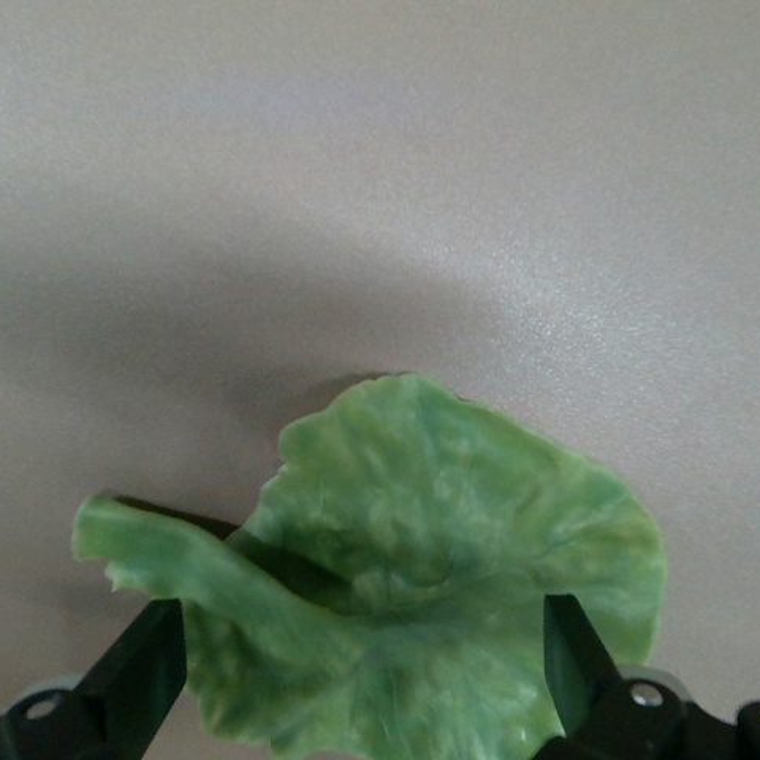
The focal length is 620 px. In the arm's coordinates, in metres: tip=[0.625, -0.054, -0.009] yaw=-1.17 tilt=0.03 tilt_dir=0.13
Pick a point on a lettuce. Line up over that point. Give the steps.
Lettuce: pixel (364, 621)
Spot straight below the gripper: (365, 605)
Gap right in the picture ≈ 0.000 m
Gap up in the picture ≈ 0.001 m
Picture right, in the arm's axes = (cos(yaw), sin(yaw)) = (cos(-1.17), sin(-1.17)) = (0.390, -0.921)
Picture up, in the arm's axes = (-sin(yaw), cos(yaw)) = (0.921, 0.390)
Move = gap right · picture right + gap up · picture up = 0.000 · (0.390, -0.921) + 0.001 · (0.921, 0.390) = (0.001, 0.000) m
New position = tip + move = (0.625, -0.054) + (0.001, 0.000) = (0.626, -0.054) m
Length of the move = √(0.001² + 0.000²) = 0.001 m
Lined up before moving (within 0.02 m)? 0.001 < 0.02, so yes
